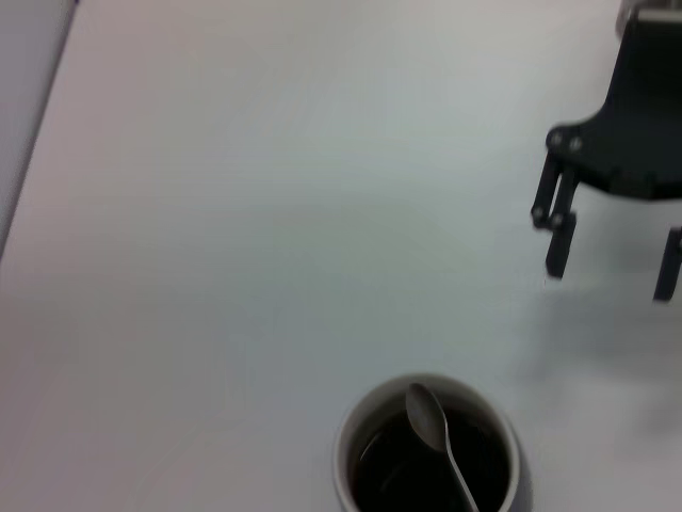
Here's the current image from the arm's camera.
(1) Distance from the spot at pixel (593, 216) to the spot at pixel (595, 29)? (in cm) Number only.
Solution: 16.2
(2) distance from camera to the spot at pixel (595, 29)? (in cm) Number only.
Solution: 46.2
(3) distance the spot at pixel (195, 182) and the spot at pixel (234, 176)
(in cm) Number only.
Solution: 3.1
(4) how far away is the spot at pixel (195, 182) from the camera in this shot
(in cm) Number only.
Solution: 47.5
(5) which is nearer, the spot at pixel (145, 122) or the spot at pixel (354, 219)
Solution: spot at pixel (354, 219)
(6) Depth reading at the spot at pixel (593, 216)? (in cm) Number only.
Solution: 38.2
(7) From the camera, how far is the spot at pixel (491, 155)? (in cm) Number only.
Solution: 42.4
